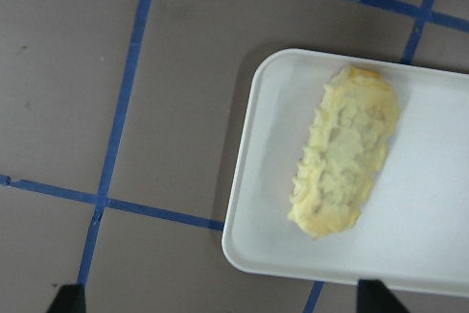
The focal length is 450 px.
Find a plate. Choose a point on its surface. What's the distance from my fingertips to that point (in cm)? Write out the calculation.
Where the fingertips would meet: at (217, 291), depth ≈ 16.0 cm
Plate: at (418, 238), depth ≈ 44.6 cm
Forward = object depth − fingertip depth = 44.6 − 16.0 = 28.6 cm
Right of the fingertips ≈ 22.2 cm
Down from the fingertips ≈ 5.0 cm
Straight-line distance = √(forward² + right² + down²) = √(28.6² + 22.2² + 5.0²) = 36.5 cm
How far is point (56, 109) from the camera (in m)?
0.404
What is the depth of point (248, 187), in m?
0.427
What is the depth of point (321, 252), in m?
0.449
